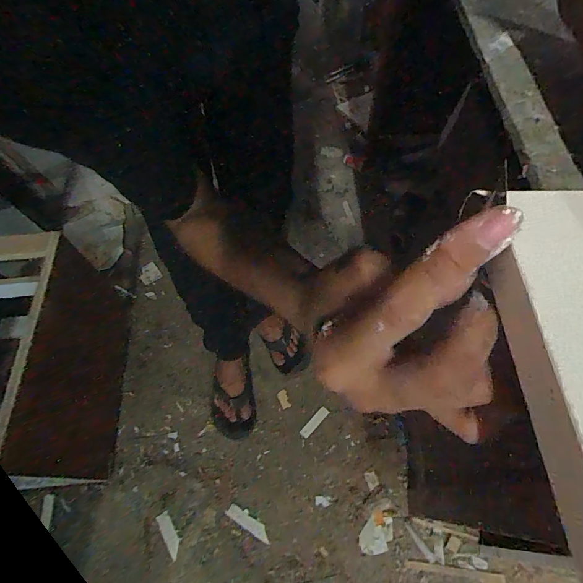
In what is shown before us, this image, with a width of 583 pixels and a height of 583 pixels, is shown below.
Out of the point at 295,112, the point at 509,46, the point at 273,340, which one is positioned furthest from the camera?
the point at 273,340

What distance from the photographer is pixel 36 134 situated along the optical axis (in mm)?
179

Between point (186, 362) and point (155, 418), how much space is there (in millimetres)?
166

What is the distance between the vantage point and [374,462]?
80.3cm

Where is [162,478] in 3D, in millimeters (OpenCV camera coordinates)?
(-273, 395, 753)

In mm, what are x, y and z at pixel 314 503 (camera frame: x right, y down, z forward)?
(50, 458, 769)

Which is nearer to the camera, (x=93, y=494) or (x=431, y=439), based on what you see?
(x=93, y=494)

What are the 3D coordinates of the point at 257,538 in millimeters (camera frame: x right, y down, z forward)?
(-70, 505, 727)

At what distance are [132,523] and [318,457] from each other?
394 millimetres

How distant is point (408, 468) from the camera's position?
31.28 inches

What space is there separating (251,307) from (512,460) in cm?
68.7

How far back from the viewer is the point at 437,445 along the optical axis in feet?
2.671

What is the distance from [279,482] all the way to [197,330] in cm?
43.5

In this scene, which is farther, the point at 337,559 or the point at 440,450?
the point at 440,450

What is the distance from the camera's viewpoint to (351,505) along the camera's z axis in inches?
30.17

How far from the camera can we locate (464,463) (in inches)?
31.22

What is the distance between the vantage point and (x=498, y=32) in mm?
212

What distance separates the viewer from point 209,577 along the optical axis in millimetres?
677

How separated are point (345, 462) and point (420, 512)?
180mm

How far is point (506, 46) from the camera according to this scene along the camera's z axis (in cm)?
20.6

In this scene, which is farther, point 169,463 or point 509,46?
point 169,463

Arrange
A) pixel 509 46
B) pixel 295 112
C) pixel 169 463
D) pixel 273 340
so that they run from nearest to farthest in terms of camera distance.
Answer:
pixel 509 46
pixel 295 112
pixel 169 463
pixel 273 340

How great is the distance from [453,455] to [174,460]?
2.052 ft
